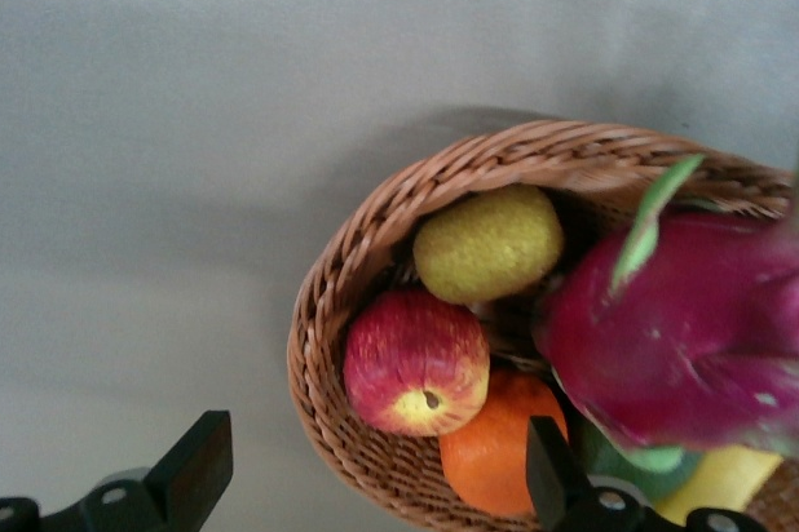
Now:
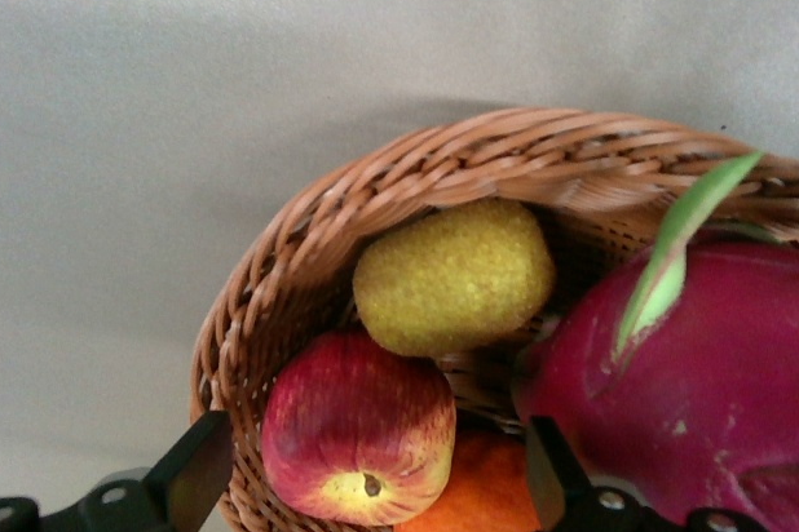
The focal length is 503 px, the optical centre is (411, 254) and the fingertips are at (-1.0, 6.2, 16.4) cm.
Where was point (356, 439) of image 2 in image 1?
[424, 364]
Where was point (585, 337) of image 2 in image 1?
[588, 282]
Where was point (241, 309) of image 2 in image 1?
[334, 272]
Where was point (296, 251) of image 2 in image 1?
[379, 227]
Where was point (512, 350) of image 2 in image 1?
[526, 302]
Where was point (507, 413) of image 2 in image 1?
[521, 353]
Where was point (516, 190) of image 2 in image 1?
[534, 178]
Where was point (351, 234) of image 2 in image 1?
[415, 214]
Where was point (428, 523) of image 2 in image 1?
[470, 432]
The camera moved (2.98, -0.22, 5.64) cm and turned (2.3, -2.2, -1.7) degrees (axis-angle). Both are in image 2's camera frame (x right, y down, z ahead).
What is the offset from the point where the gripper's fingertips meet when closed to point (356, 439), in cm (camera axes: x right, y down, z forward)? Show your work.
Same point in image 1: (424, 364)
Lens distortion: small
Corrected for the turn = (424, 364) rotated by (-2.3, 2.2, 1.7) degrees = (440, 386)
Parallax in x = 440 - 356 = 84 px
Pixels from centre = 440 - 411 = 29 px
Depth = (focal length · move right - pixels from centre · move ahead) / parallax = (503 · 2.98 - 29 · 5.64) / 84 = (1498.94 - 163.56) / 84 = 1335.38 / 84 = 15.9 cm
Right of the camera = (x - centre x) · depth / focal length = (356 - 411) · 15.9 / 503 = -1.7 cm
Down from the camera = (y - centre y) · depth / focal length = (439 - 254) · 15.9 / 503 = 5.8 cm
From the fingertips = (right, down, depth) - fingertips = (-1.7, 5.8, 15.9) - (-1.0, 6.2, 16.4) = (-0.7, -0.4, -0.5) cm
Would the fingertips close on that exact spot? yes
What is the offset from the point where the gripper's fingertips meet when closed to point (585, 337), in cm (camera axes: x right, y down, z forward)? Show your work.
Same point in image 1: (588, 282)
Lens distortion: small
Corrected for the turn = (588, 282) rotated by (-2.3, 2.2, 1.7) degrees = (609, 308)
Parallax in y = 308 - 337 = -29 px
Pixels from centre = 308 - 254 = 54 px
Depth = (focal length · move down - pixels from centre · move ahead) / parallax = (503 · (-0.22) - 54 · 5.64) / (-29) = (-110.66 - 304.56) / (-29) = -415.22 / (-29) = 14.3 cm
Right of the camera = (x - centre x) · depth / focal length = (585 - 411) · 14.3 / 503 = 4.9 cm
Down from the camera = (y - centre y) · depth / focal length = (337 - 254) · 14.3 / 503 = 2.4 cm
From the fingertips = (right, down, depth) - fingertips = (4.9, 2.4, 14.3) - (-1.0, 6.2, 16.4) = (5.9, -3.8, -2.1) cm
Would the fingertips close on that exact spot? no
